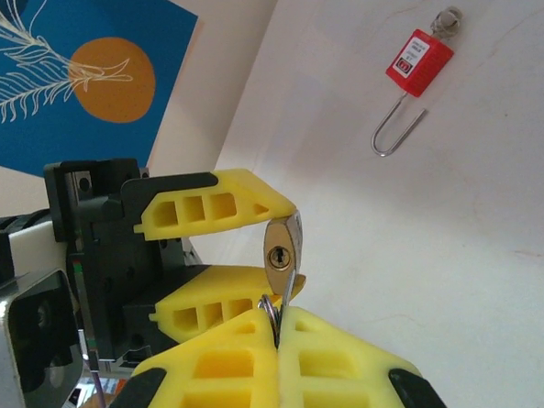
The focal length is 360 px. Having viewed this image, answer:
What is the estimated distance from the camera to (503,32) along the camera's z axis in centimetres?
25.9

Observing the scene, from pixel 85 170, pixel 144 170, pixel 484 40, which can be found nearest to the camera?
pixel 85 170

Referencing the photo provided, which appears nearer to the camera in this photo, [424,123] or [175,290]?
[175,290]

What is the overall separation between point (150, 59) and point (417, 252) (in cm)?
65.2

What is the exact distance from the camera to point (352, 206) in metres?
0.349

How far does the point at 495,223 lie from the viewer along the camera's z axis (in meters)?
0.226

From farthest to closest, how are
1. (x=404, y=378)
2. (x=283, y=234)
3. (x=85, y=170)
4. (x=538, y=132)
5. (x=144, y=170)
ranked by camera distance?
(x=538, y=132), (x=144, y=170), (x=85, y=170), (x=283, y=234), (x=404, y=378)

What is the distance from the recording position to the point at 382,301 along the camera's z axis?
0.286 metres

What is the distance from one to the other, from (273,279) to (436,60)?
9.86 inches

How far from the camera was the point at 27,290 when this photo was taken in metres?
0.109

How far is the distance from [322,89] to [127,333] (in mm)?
391

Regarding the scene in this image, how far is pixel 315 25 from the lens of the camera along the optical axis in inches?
21.31

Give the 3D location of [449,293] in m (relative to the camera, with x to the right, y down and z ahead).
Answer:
(0.118, 0.060, 0.239)

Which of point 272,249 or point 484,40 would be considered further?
point 484,40

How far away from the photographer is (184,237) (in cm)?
14.7

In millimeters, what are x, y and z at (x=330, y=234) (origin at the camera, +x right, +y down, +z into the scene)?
(60, 31, 367)

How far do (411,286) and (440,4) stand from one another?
10.05 inches

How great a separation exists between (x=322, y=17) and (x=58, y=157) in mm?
545

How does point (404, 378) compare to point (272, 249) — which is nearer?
point (404, 378)

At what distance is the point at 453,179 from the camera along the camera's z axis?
0.261m

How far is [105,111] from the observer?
0.702 m

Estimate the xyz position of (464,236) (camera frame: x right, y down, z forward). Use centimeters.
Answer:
(13.0, 2.2, 24.2)

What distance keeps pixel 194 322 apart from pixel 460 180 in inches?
8.16
